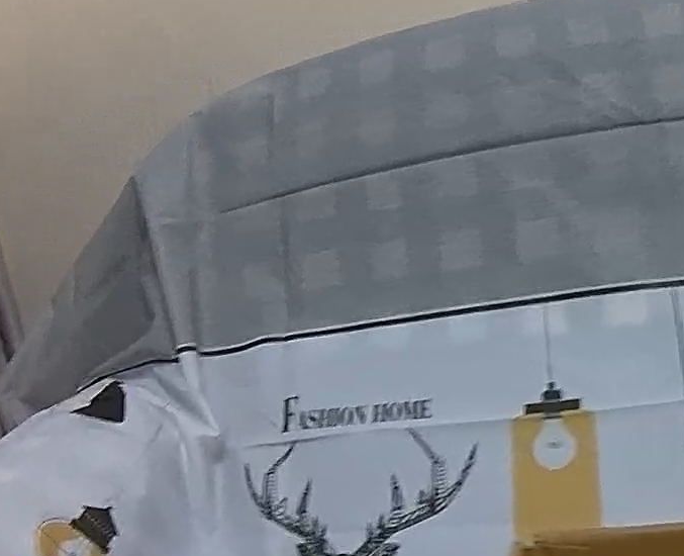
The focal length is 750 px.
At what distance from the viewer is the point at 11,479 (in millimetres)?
520

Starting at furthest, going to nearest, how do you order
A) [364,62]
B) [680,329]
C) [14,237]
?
[14,237] → [364,62] → [680,329]

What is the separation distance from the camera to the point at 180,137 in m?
0.727

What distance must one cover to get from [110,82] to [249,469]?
0.587 m

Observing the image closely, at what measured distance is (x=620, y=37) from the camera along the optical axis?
0.566 m

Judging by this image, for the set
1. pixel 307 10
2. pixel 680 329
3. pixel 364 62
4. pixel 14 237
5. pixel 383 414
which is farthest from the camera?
pixel 14 237

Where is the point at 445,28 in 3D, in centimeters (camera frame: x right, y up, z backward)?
(8.0, 21.9, -63.3)

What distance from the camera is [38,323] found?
2.752 ft

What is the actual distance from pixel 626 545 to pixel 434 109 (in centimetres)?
41.2

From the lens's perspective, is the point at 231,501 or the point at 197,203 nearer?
the point at 231,501

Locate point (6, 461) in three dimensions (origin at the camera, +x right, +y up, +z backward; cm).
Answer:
(-27.1, -12.9, -54.7)

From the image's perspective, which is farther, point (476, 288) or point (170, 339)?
point (170, 339)

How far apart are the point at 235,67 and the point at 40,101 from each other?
0.328m

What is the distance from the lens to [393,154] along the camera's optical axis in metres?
0.636

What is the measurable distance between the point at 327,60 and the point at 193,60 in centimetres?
28.6

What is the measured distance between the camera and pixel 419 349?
0.593m

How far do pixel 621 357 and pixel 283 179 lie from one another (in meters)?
0.334

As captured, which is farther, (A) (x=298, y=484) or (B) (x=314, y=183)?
(B) (x=314, y=183)

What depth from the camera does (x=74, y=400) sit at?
26.75 inches

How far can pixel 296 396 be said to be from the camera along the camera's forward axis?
622mm

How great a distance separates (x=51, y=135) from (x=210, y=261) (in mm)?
469

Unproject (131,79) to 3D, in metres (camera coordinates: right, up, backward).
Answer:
(-0.278, 0.261, -0.937)

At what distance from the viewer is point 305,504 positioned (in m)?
0.571
